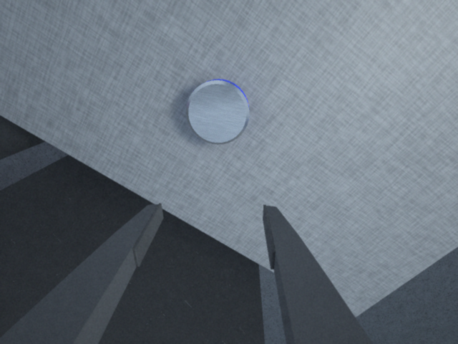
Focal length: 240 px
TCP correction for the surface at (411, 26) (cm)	right: 22, up: 10
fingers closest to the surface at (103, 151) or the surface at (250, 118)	surface at (250, 118)
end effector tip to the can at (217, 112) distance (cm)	24
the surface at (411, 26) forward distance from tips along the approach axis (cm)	27
